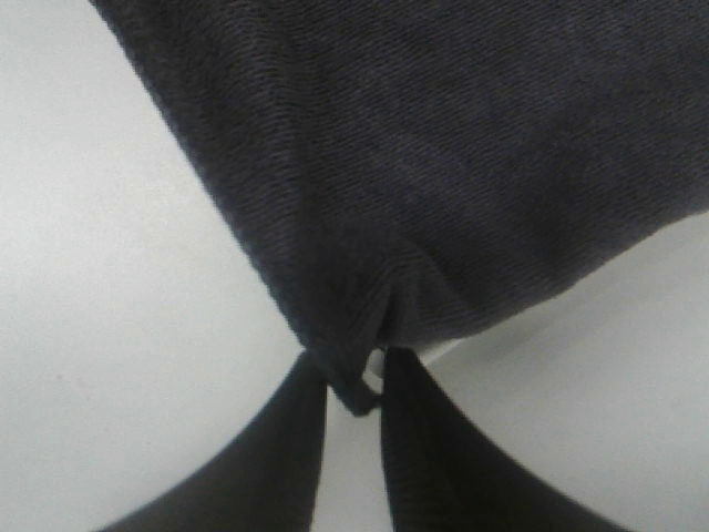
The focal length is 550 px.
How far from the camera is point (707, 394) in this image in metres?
0.150

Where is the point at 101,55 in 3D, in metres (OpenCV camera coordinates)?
(-0.063, -0.048, 0.140)

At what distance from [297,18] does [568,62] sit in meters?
0.064

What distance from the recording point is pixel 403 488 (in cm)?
9.6

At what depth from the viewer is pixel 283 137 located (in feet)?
0.399

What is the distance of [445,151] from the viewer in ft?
0.431

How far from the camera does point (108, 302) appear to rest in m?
0.140

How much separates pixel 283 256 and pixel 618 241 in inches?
3.09

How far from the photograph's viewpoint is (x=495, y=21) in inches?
5.08

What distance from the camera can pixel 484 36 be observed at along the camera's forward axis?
0.423ft

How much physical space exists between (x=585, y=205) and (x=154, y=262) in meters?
0.106

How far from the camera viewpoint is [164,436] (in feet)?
0.469

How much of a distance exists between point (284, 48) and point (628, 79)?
81 millimetres

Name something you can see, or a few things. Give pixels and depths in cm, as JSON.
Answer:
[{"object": "towel", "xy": [444, 165], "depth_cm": 13.1}]

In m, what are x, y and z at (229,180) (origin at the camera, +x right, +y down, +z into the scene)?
(-0.027, -0.015, 0.121)
